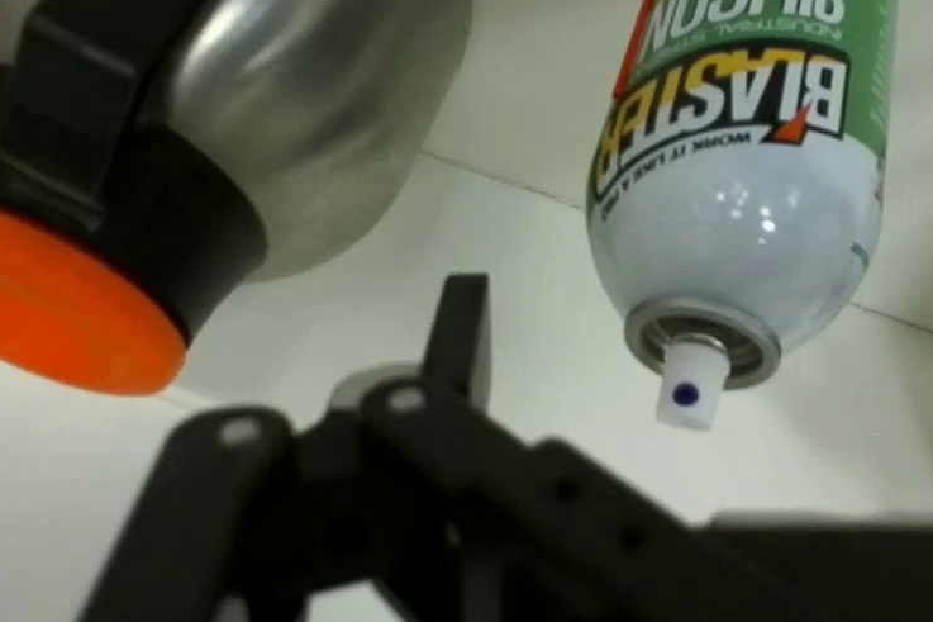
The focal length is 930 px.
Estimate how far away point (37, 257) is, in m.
0.233
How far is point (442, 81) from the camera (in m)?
0.368
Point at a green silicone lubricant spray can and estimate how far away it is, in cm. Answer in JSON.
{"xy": [733, 195], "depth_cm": 18.2}
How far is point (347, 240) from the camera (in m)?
0.339
